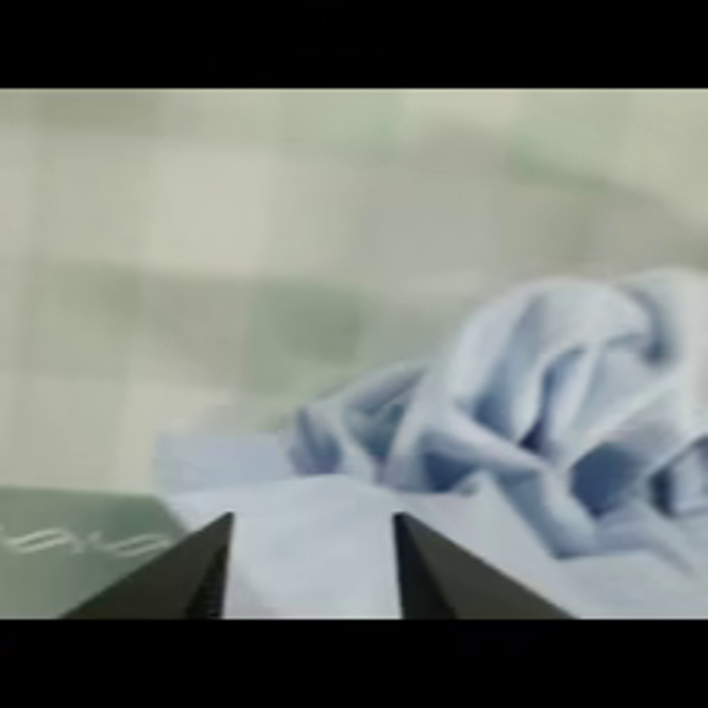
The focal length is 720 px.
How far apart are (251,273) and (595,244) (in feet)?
0.433

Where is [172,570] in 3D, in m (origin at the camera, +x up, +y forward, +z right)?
(-0.037, 0.152, -0.028)

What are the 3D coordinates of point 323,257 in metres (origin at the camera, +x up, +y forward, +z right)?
(0.051, 0.269, 0.006)

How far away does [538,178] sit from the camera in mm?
270

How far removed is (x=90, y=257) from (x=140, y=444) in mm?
72

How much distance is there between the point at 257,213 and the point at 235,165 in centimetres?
1.8

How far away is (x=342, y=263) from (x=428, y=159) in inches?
1.92

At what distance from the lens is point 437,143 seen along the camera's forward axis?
0.264m

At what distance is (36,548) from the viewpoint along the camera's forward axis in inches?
11.13

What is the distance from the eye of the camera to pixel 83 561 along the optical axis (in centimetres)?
28.6

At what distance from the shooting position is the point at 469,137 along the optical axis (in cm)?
26.5

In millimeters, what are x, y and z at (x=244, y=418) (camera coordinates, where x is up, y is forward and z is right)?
(-10, 280, -24)

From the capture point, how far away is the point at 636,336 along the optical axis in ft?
0.874

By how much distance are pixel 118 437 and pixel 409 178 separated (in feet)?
0.478

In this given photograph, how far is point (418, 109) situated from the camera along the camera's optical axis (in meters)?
0.262

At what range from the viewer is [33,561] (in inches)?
11.16

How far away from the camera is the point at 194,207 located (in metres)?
0.262

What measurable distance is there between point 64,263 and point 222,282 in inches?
2.25
